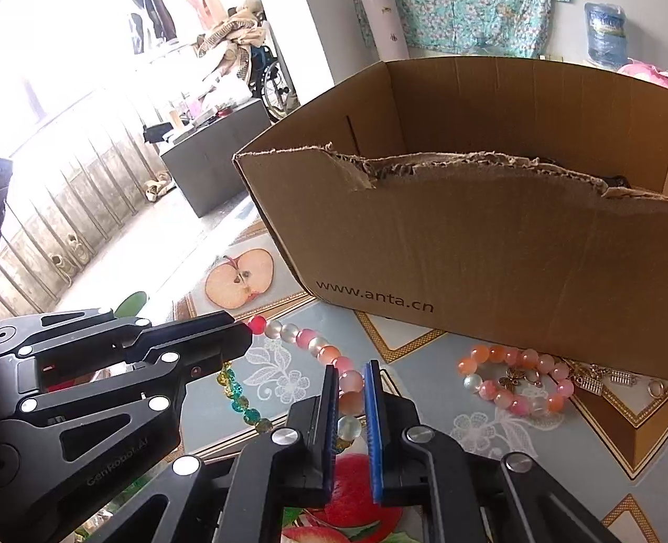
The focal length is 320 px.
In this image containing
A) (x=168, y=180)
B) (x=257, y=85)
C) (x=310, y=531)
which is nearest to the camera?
(x=310, y=531)

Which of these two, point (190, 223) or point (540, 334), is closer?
point (540, 334)

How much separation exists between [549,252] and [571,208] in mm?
23

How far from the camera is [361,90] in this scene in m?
0.240

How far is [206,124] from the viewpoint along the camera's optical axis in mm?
1345

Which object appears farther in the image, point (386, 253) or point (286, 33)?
point (286, 33)

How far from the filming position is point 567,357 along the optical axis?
0.136 meters

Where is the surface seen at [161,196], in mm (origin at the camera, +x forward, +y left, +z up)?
(2082, 1257, 565)

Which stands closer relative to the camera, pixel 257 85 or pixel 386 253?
pixel 386 253

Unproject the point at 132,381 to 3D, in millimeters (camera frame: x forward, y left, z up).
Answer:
(91, 70, -36)

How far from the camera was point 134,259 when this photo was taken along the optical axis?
153.6 cm

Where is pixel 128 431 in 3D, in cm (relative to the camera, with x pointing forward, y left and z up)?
(6.8, 5.8, -4.3)

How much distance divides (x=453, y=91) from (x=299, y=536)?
0.367 metres

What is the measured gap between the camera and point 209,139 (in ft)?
4.436

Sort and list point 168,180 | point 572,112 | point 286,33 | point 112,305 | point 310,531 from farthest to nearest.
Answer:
point 168,180, point 286,33, point 112,305, point 572,112, point 310,531

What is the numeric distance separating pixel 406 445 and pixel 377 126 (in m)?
0.266

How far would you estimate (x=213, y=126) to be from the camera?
1.327 m

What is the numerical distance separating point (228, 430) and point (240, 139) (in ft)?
4.938

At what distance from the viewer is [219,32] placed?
158.7 cm

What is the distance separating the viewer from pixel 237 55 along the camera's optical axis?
162.4 centimetres

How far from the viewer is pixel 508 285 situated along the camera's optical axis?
0.410ft

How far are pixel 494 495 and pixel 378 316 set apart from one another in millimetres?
148

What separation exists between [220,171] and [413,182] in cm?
154.7
